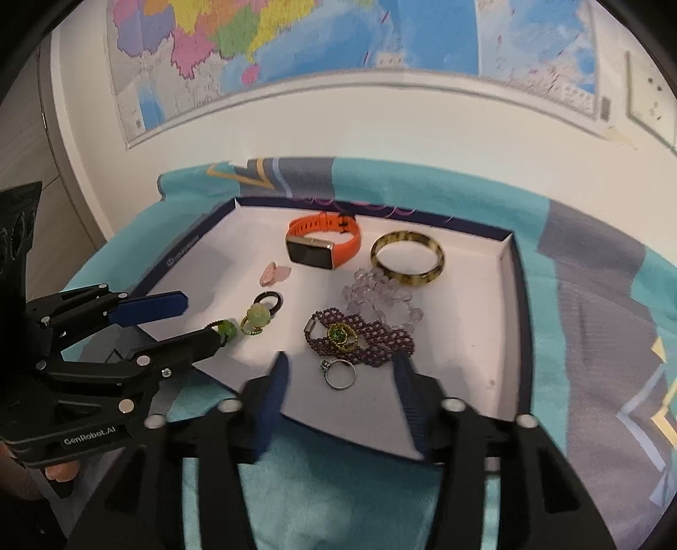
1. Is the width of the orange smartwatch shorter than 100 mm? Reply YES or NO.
YES
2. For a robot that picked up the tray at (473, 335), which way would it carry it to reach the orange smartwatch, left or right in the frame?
left
